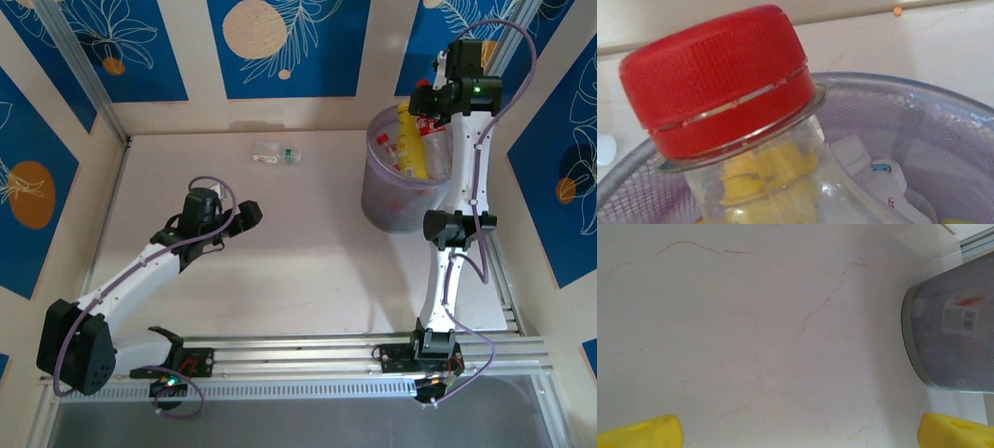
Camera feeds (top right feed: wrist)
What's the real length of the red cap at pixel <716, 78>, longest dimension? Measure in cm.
approx. 3.3 centimetres
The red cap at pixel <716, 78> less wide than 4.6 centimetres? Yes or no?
yes
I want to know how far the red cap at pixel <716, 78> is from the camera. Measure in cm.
approx. 6.0 centimetres
